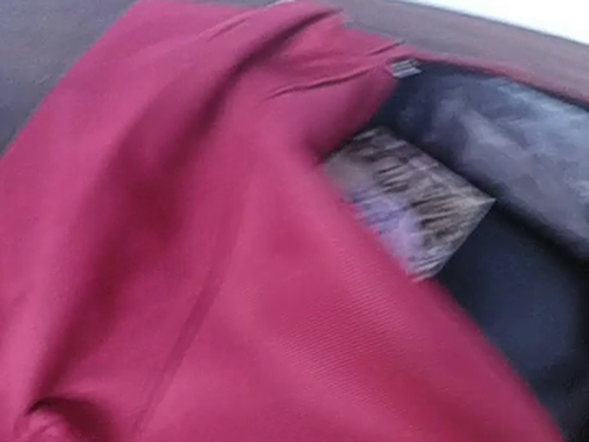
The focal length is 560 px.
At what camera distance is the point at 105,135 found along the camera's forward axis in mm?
229

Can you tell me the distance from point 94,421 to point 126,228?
0.079 m

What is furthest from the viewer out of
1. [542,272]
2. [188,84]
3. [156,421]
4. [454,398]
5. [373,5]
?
[373,5]

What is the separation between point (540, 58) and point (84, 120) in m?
0.359

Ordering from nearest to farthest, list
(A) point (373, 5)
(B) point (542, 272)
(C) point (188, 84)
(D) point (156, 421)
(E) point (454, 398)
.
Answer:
1. (E) point (454, 398)
2. (D) point (156, 421)
3. (C) point (188, 84)
4. (B) point (542, 272)
5. (A) point (373, 5)

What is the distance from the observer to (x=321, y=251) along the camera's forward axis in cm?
19.5

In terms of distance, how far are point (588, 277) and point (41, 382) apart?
0.290 meters

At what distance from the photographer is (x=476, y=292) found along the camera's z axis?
1.013 feet

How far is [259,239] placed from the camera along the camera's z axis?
0.690 ft

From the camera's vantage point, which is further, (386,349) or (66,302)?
(66,302)

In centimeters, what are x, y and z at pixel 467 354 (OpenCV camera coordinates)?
(5.6, 4.3, 17.1)

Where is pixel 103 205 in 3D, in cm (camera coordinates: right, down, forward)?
(-7.8, -0.6, 21.9)

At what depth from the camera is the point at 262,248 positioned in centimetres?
20.9

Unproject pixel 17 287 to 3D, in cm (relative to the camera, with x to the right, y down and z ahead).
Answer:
(-12.0, 2.8, 21.9)

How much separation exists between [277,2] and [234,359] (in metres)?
0.395

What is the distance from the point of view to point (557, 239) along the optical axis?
0.999 feet

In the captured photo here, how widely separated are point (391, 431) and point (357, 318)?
0.040m

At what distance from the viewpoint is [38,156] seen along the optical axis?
0.250 meters

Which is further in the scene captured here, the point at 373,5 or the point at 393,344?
the point at 373,5

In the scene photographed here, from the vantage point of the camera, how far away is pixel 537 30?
0.433m

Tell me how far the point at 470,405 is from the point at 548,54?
0.356 meters

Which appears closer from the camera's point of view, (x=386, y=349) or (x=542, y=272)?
(x=386, y=349)

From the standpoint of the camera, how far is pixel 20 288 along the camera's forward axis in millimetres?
217
